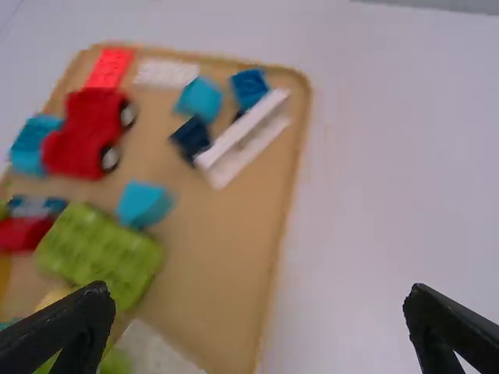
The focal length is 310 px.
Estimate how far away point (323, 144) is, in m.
0.290
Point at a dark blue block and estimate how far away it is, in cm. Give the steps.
Pixel: (190, 139)
Edges: (180, 153), (208, 127)
Size in the image = √((208 − 180)² + (153 − 127)²) = 38 px
Physical size ≈ 3.3 cm
Depth = focal length × physical size / size in the image = 310 × 3.3 / 38 = 26.9 cm
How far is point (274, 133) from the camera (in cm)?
28.6
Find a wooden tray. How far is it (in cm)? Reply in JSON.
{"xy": [235, 257], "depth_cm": 25.3}
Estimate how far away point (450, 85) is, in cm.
30.8
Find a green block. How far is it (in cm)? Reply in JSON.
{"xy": [97, 248], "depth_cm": 23.7}
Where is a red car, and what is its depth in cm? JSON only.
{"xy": [87, 132], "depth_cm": 27.9}
